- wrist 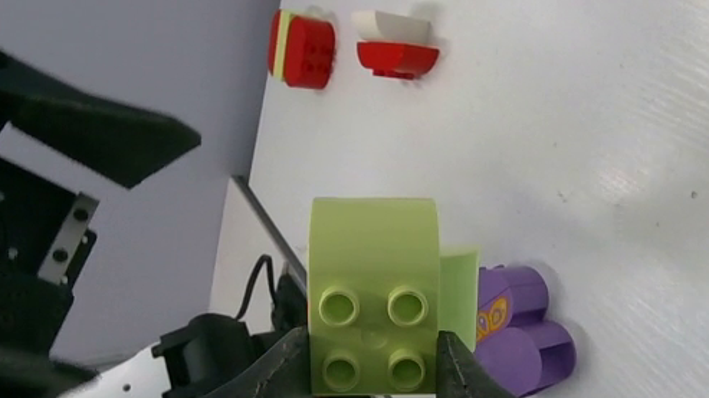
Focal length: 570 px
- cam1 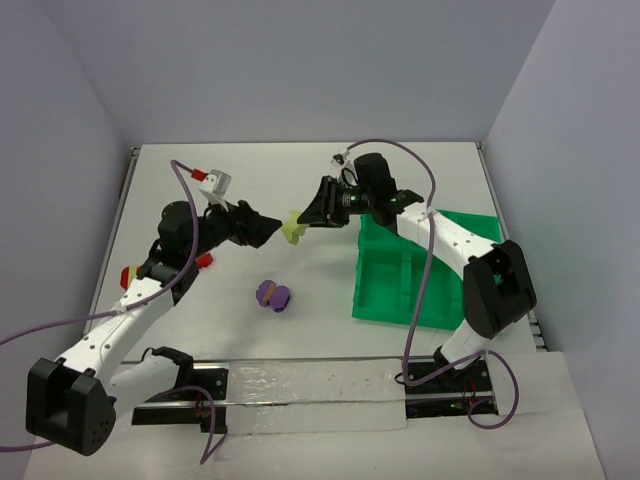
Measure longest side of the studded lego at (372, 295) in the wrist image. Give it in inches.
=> 2 inches
